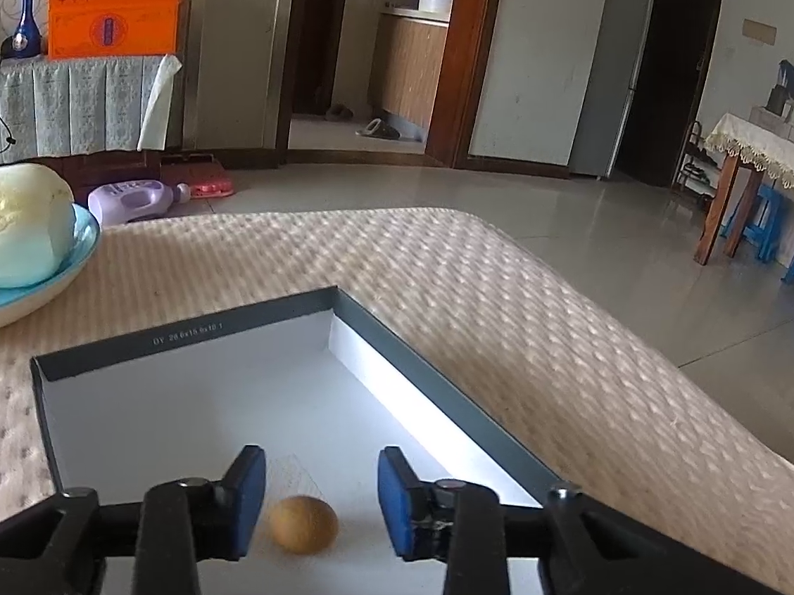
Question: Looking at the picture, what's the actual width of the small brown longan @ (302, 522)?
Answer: 27 millimetres

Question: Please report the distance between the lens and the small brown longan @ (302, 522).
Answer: 189 millimetres

